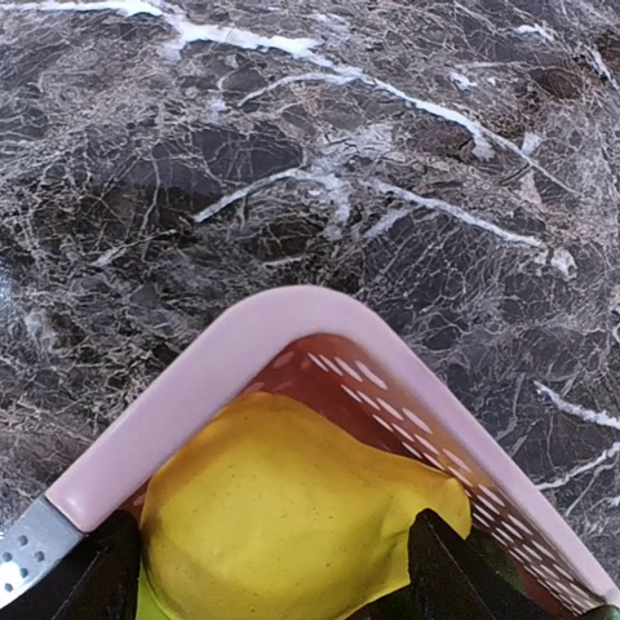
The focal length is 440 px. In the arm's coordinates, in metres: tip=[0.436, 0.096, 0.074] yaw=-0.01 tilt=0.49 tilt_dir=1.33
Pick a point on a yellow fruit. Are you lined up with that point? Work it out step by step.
Yellow fruit: pixel (278, 519)
Where the gripper would land: (275, 535)
Offset right in the picture ≈ 0.000 m
Offset up in the picture ≈ 0.008 m
Picture right, in the arm's axes = (cos(yaw), sin(yaw)) = (cos(-0.01), sin(-0.01)) = (1.000, -0.010)
Picture up, in the arm's axes = (-sin(yaw), cos(yaw)) = (0.010, 1.000)
Move = offset right · picture right + offset up · picture up = 0.000 · (1.000, -0.010) + 0.008 · (0.010, 1.000) = (0.000, 0.008) m
Target = tip + move = (0.436, 0.096) + (0.000, 0.008) = (0.436, 0.104) m
Length of the move = √(0.000² + 0.008²) = 0.008 m
Lined up (within 0.02 m)? 0.008 < 0.02, so yes
